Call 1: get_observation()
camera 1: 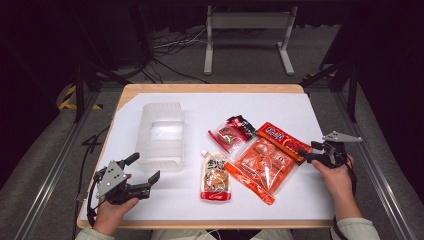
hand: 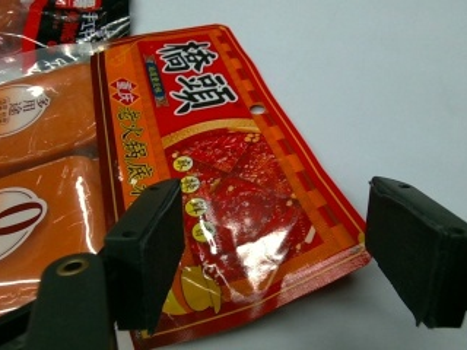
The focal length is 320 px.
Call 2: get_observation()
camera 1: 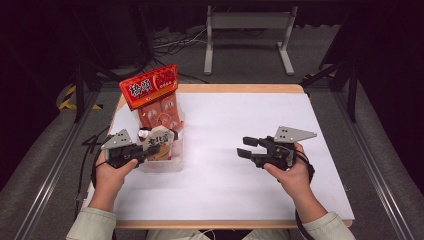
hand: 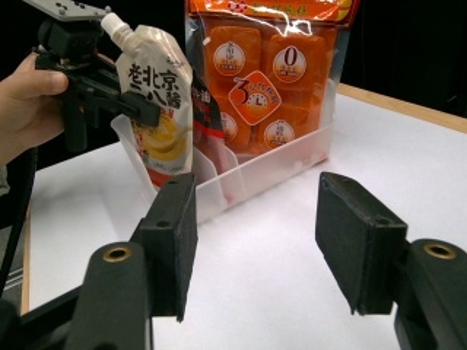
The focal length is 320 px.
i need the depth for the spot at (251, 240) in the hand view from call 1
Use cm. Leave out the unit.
12
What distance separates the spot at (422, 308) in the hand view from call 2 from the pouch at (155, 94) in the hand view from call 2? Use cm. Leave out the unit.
28
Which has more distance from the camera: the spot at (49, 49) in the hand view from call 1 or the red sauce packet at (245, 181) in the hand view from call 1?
spot at (49, 49) in the hand view from call 1
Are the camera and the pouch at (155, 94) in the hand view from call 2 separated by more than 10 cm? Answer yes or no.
yes
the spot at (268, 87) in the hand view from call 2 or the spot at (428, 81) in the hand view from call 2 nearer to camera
spot at (268, 87) in the hand view from call 2
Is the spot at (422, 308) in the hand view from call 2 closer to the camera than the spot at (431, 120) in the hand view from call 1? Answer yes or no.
yes
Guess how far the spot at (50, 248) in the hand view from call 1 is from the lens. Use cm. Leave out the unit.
11
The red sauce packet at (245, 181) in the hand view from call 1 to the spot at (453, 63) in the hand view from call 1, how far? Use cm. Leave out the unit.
14
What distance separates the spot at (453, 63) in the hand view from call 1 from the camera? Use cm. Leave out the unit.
17
